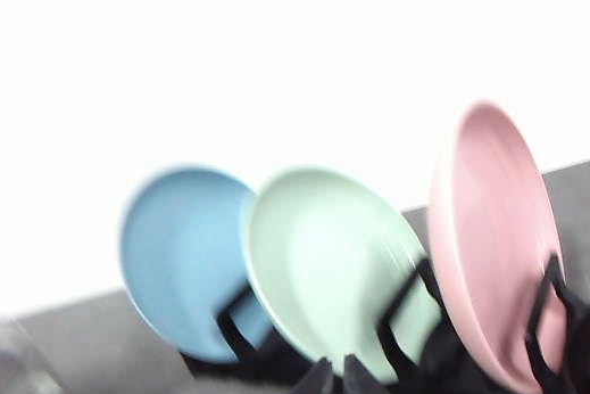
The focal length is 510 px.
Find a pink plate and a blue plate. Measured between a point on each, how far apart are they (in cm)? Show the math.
Pink plate: pixel (493, 237), depth ~ 36.5 cm
Blue plate: pixel (181, 252), depth ~ 51.8 cm
Offset across the image ~ 26.8 cm
Depth offset = 51.8 - 36.5 = 15.3 cm
Total distance = sqrt(offset across the image**2 + depth offset**2) = sqrt(26.8**2 + 15.3**2) = 30.9 cm
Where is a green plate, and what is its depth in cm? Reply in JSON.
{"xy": [332, 252], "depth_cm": 46.6}
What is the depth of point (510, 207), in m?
0.39
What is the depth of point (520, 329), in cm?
35.1
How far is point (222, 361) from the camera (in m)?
0.49
